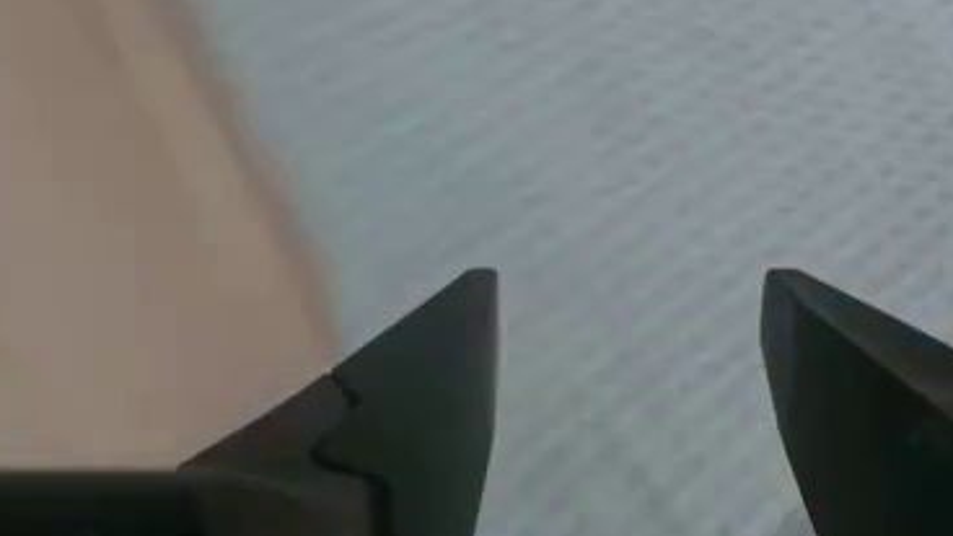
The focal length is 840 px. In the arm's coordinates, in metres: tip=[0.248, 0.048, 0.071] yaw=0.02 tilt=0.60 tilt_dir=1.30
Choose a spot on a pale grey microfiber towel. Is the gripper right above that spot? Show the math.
Pale grey microfiber towel: at (627, 68)
Going straight down, the gripper lands at: (524, 312)
Error right in the picture ≈ 0.026 m
Error up in the picture ≈ 0.062 m
Picture right, in the arm's axes = (cos(yaw), sin(yaw)) = (cos(0.02), sin(0.02)) = (1.000, 0.020)
Picture up, in the arm's axes = (-sin(yaw), cos(yaw)) = (-0.020, 1.000)
Move = error right × picture right + error up × picture up = 0.026 × (1.000, 0.020) + 0.062 × (-0.020, 1.000) = (0.025, 0.063) m
Goal = tip + move = (0.248, 0.048) + (0.025, 0.063) = (0.273, 0.111) m
Length of the move = √(0.025² + 0.063²) = 0.068 m
Lined up (within 0.02 m)? 0.068 ≥ 0.02, so no
